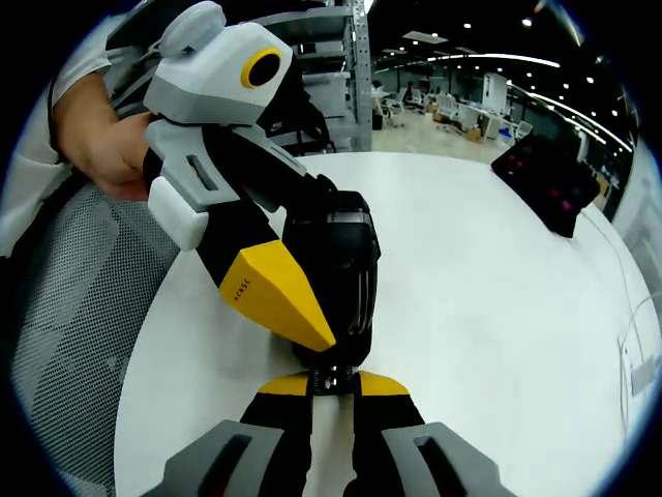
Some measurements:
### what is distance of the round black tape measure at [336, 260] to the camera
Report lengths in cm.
8.7 cm

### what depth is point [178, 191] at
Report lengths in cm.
6.6 cm

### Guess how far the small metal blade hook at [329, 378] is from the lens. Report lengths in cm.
11.1 cm

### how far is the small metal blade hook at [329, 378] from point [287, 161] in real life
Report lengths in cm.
14.6 cm

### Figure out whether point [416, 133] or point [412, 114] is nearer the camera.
point [416, 133]

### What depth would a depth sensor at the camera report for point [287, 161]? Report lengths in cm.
14.4 cm

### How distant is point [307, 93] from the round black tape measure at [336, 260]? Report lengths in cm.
93.4 cm

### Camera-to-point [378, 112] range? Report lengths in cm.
326.4 cm

